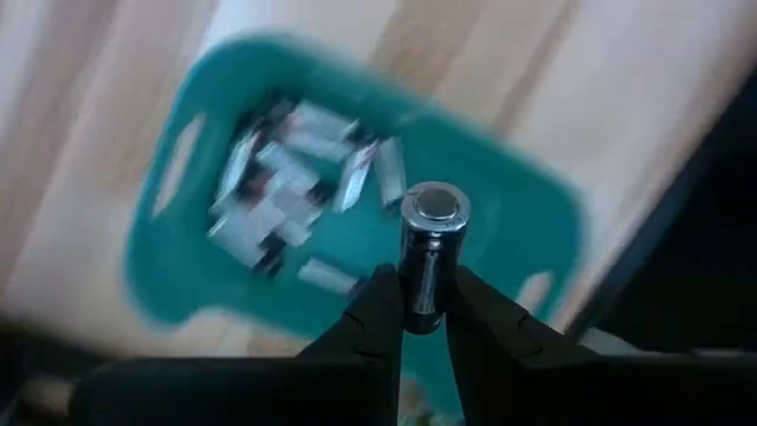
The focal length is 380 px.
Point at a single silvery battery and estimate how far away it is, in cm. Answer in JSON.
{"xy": [428, 251], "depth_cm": 7.8}
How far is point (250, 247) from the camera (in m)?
0.250
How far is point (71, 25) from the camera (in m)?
0.205
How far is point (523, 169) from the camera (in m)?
0.271
